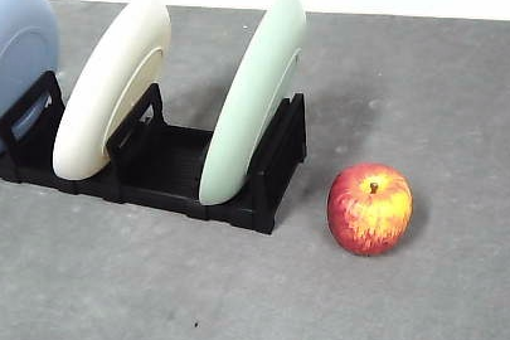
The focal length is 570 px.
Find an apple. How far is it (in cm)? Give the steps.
Position in the image: (369, 205)
Opposite edges: (369, 164), (369, 255)
Size in the image = 255 - 164 = 91 px
Actual size ~ 7.7 cm
Depth = focal length * actual size / size in the image = 570 * 7.7 / 91 = 48.2 cm
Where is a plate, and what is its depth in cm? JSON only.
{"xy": [3, 42], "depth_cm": 53.3}
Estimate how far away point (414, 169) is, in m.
0.564
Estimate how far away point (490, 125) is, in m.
0.587
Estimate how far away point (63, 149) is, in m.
0.490
